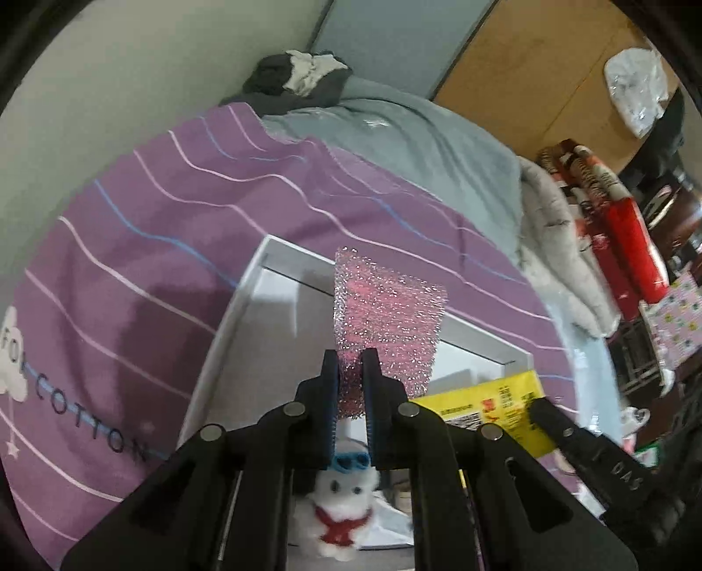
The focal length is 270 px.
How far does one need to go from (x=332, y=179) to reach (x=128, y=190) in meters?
0.183

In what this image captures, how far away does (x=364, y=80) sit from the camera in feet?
1.883

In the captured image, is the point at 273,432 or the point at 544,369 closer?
the point at 273,432

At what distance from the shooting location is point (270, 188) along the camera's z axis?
184 mm

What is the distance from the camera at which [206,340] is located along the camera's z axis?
0.466 feet

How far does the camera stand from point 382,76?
2.097ft

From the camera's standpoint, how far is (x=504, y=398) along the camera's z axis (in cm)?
15.0

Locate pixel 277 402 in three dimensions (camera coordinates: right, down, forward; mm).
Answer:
(-44, 69, 154)

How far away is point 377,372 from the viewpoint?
0.102m

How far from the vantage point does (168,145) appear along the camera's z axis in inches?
6.73

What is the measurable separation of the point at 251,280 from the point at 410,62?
2.770ft

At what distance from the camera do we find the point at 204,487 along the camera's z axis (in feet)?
0.150

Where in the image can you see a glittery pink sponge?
(385, 325)

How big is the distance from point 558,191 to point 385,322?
28.29 inches

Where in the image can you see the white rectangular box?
(246, 307)

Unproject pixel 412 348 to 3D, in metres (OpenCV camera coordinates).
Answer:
(0.033, 0.030, 0.136)

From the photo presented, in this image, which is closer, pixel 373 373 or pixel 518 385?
pixel 373 373

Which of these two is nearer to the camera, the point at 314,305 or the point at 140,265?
the point at 140,265

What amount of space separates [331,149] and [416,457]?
0.975ft
